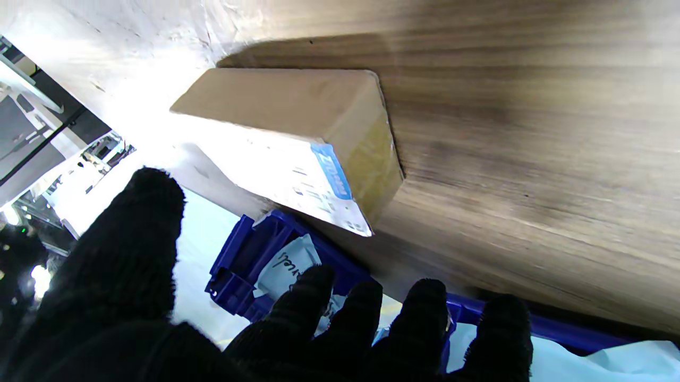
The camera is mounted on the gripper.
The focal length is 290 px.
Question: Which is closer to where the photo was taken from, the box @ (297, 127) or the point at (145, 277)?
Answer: The point at (145, 277).

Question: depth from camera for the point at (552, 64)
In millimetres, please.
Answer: 86mm.

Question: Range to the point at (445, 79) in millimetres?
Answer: 111mm.

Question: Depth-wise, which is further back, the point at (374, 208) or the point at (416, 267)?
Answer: The point at (416, 267).

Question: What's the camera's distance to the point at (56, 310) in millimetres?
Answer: 52mm.

